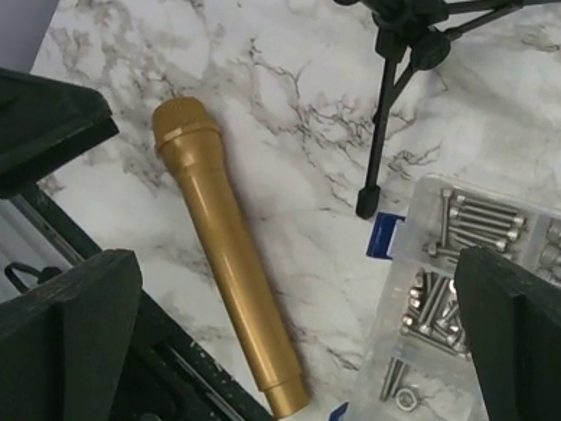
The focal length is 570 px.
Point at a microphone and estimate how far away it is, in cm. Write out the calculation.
Position in the image: (189, 142)
Edge pixels: (170, 99), (302, 406)
Size in pixels = sqrt((302 - 170)**2 + (406 - 99)**2) = 334 px
Real size ~ 22.9 cm
Depth = focal length * real size / size in pixels = 570 * 22.9 / 334 = 39.1 cm
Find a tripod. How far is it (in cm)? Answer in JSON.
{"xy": [407, 18], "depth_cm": 28.7}
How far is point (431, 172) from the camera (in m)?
0.35
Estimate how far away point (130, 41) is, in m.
0.49
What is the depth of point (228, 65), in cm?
43.6
